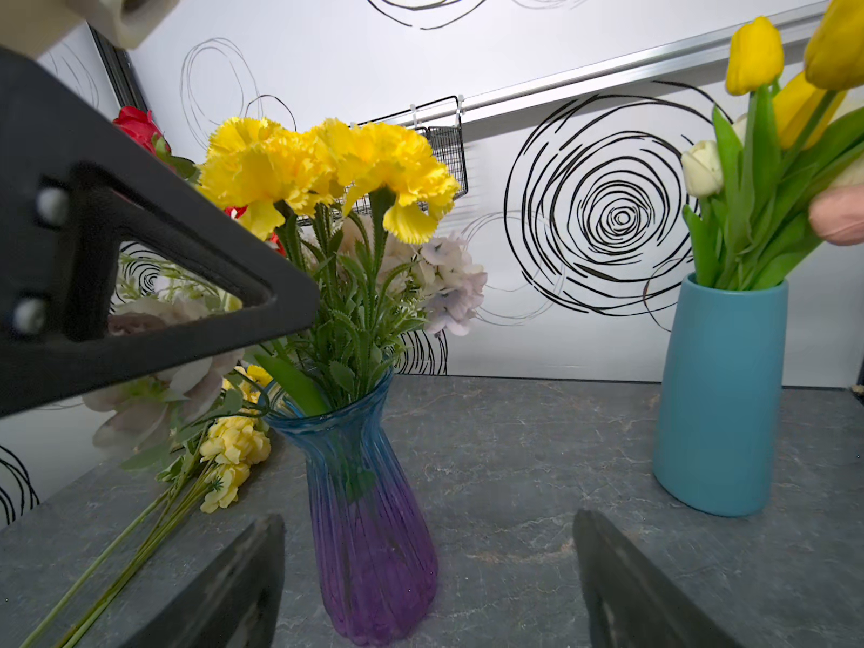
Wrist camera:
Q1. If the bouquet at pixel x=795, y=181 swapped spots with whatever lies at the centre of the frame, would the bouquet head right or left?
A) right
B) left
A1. B)

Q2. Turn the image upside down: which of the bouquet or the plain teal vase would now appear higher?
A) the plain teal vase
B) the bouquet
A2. A)

